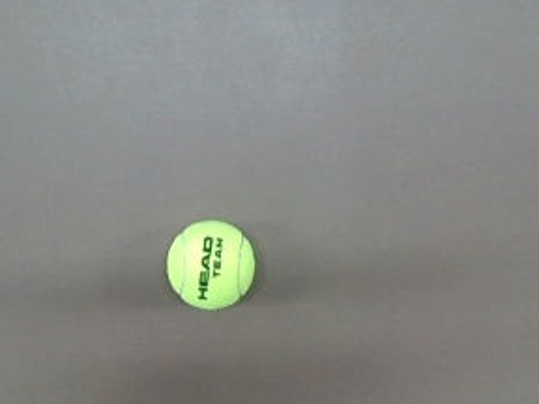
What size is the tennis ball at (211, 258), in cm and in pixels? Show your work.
Real span ≈ 6.4 cm
Edge pixels: (211, 221), (211, 309)
Span in pixels = 309 - 221 = 88 px
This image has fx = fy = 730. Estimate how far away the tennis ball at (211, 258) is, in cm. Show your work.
Depth = focal length × real span / span in pixels = 730 × 6.4 / 88 = 53.1 cm
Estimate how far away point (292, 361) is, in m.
0.60
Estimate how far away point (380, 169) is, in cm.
57.2
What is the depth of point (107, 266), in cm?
58.1
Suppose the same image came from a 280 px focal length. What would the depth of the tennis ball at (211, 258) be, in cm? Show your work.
Depth = focal length × real span / span in pixels = 280 × 6.4 / 88 = 20.4 cm
